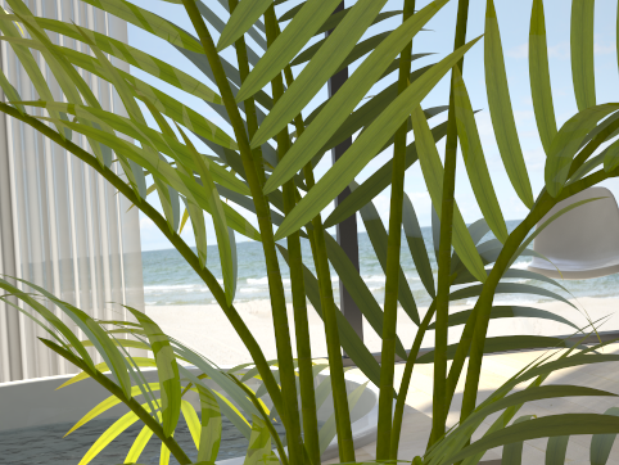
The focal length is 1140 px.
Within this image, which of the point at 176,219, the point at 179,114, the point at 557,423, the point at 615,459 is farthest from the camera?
the point at 615,459

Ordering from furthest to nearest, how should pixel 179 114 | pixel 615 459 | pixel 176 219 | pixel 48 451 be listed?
pixel 48 451 > pixel 615 459 > pixel 176 219 > pixel 179 114

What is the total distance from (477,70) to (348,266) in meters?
14.3

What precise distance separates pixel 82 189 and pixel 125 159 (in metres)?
3.55

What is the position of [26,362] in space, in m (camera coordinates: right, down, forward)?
(-1.06, 0.49, 4.26)

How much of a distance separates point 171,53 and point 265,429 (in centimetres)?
1432

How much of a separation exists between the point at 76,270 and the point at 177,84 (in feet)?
12.1

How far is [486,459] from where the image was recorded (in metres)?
2.43

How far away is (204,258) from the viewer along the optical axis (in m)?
0.78

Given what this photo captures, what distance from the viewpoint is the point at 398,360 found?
4645 mm

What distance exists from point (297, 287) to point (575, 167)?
0.22 m

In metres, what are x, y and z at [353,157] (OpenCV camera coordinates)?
(0.03, -0.05, 0.71)

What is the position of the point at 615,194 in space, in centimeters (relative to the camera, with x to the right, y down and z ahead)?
(404, -50, 1494)

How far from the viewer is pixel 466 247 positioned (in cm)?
82

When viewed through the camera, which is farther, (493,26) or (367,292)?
(367,292)

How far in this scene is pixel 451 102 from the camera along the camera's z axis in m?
0.79

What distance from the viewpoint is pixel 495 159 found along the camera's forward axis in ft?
49.3

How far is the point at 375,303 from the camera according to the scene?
99 cm

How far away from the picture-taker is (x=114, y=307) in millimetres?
4323

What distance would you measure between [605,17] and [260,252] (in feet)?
18.0

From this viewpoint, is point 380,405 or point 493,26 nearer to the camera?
point 493,26

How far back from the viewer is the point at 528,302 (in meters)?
15.1

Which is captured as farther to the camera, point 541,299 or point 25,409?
point 541,299
